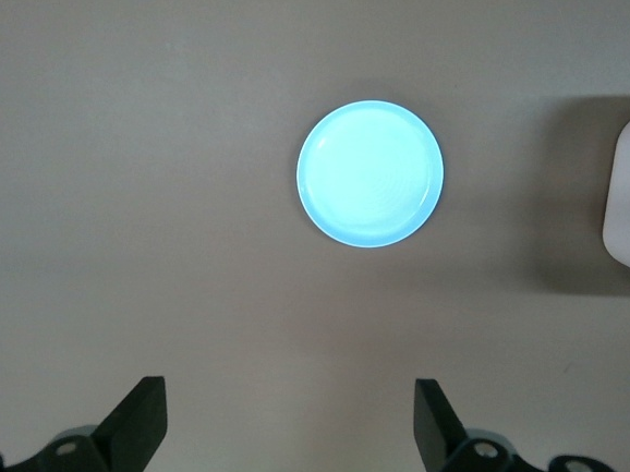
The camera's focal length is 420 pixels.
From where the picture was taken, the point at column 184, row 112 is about 55.4 centimetres away.
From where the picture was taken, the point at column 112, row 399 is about 64.9 centimetres away.
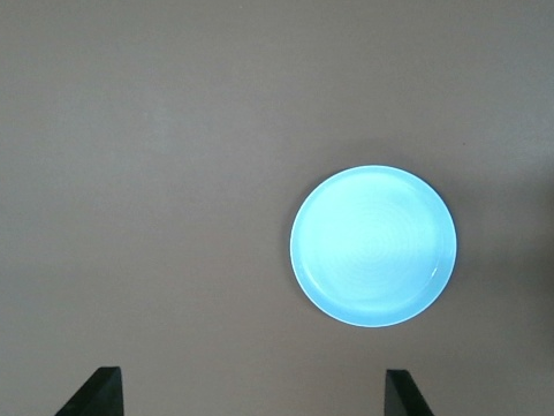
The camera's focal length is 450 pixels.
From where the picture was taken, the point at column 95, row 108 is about 53.8 centimetres away.
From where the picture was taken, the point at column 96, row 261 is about 55.7 centimetres away.
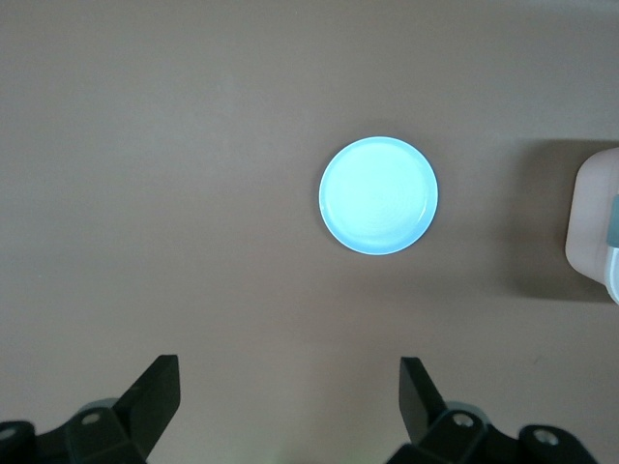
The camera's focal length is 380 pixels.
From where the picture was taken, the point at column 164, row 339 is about 66.7 centimetres away.
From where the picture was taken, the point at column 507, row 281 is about 61.3 centimetres away.
